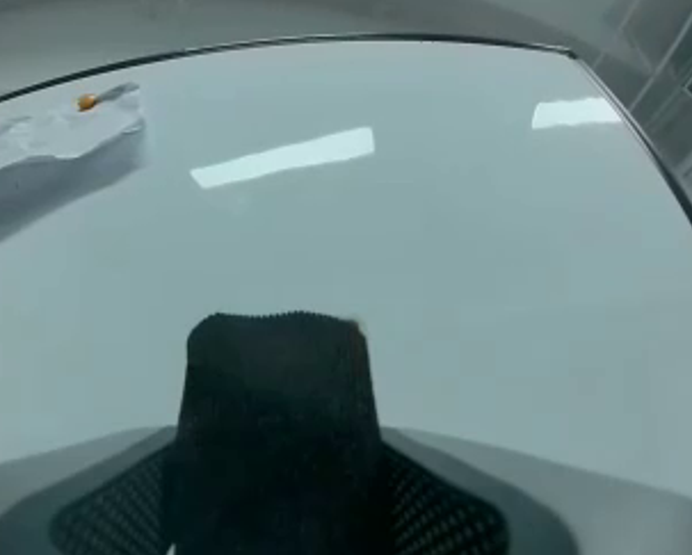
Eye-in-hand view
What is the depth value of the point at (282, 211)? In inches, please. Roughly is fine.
11

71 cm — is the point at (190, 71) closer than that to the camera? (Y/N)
Y

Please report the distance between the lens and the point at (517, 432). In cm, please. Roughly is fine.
20

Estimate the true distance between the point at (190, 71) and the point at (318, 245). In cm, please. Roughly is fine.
33

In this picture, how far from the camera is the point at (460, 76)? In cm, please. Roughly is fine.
38

